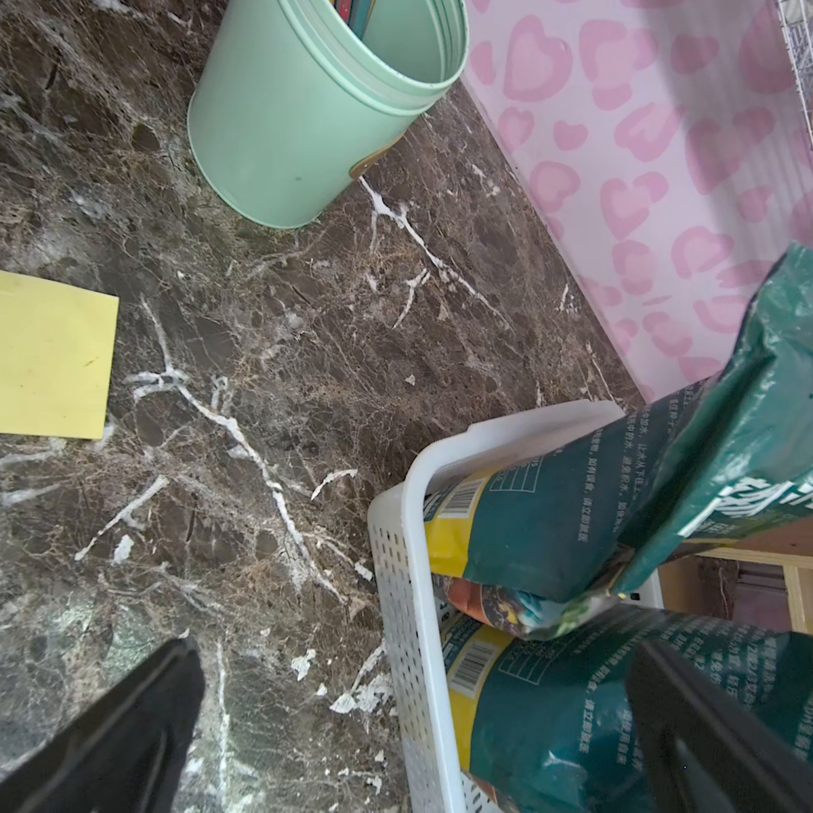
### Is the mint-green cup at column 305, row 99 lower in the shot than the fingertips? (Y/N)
N

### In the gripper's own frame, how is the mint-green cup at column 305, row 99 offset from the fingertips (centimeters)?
5.5 cm to the left / 11.3 cm up / 20.6 cm forward

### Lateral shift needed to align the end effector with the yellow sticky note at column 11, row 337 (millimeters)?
206 mm to the left

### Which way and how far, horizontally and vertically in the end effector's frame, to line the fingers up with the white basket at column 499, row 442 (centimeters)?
5.5 cm to the right / 6.4 cm down

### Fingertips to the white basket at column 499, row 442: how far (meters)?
about 0.208 m

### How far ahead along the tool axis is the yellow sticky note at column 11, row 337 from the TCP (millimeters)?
about 161 mm

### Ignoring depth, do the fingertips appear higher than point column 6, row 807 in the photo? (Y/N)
Y

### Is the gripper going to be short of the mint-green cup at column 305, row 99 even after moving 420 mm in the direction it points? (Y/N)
N

